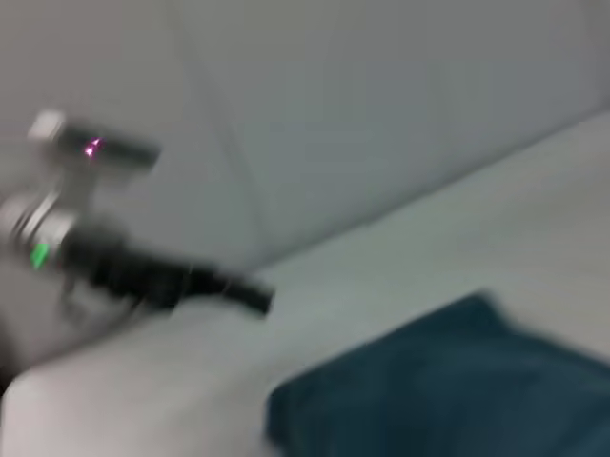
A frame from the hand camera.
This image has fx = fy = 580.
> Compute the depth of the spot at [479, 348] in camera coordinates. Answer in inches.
roughly 19.7 inches
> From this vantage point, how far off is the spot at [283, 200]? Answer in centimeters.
roughly 96.2 centimeters
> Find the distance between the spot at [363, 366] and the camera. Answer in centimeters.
roughly 53.0 centimeters
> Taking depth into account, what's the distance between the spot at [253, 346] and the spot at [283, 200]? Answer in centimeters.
roughly 34.9 centimeters
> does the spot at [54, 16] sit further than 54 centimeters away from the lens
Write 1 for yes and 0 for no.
1
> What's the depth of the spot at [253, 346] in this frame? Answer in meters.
roughly 0.667 meters
